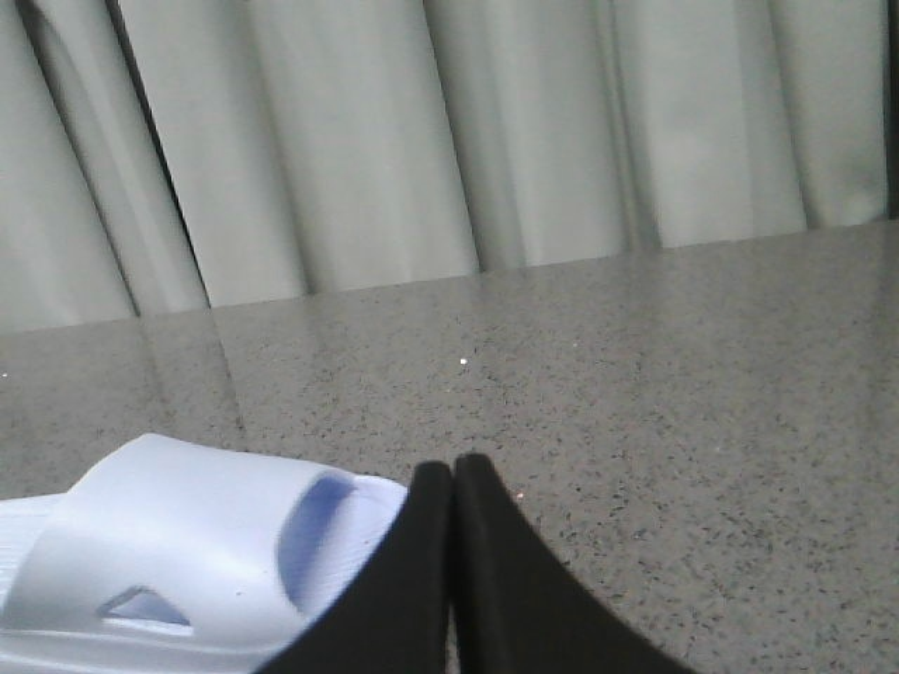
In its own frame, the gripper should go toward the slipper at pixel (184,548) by 8.8 cm left and 7.8 cm down.
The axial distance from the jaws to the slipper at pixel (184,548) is 9.0 cm.
